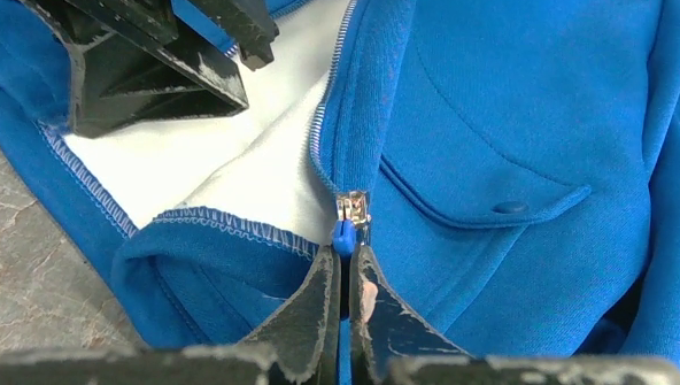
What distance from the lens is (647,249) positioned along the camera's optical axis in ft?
0.78

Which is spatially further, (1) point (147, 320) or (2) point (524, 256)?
(2) point (524, 256)

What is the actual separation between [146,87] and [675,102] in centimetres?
31.5

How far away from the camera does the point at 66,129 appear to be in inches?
8.50

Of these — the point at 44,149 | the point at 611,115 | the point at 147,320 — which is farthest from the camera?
the point at 611,115

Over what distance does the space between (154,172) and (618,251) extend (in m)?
0.22

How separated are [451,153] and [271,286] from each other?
0.15 metres

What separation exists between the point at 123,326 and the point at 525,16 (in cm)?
31.6

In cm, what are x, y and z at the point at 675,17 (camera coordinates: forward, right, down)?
(35.6, 24.8, -12.9)

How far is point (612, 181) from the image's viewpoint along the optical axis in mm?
258

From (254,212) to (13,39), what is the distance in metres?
0.15

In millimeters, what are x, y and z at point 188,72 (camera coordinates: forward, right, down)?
(172, -52, -41)

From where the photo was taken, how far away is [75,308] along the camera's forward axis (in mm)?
191

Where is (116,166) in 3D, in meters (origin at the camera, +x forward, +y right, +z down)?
(0.218, -0.097, -0.011)

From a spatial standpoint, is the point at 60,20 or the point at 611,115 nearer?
the point at 60,20

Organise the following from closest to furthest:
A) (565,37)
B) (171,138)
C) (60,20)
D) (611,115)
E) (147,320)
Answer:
(60,20), (147,320), (171,138), (611,115), (565,37)

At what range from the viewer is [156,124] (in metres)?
0.23

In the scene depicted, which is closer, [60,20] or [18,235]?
[60,20]

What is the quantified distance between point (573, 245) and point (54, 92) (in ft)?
0.80

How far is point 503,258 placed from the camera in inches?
9.09

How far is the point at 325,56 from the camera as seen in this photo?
0.28m

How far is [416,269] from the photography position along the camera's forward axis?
0.760 feet

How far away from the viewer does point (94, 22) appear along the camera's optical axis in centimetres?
15.5
